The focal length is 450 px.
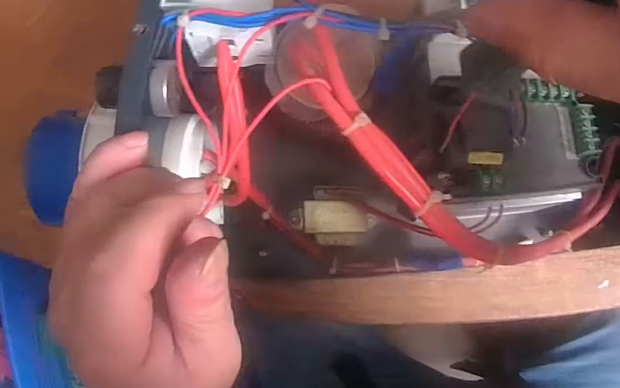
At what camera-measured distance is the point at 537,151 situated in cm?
24.1

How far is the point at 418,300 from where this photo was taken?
13.95 inches

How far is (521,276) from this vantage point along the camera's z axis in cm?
35.4

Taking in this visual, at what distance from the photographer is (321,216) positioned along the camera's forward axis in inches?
11.83

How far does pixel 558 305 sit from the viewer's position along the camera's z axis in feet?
1.14

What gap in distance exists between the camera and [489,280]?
0.35 metres

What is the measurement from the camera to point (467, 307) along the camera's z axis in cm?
35.2

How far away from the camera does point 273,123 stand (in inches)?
12.51

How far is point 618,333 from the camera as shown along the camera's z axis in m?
0.51
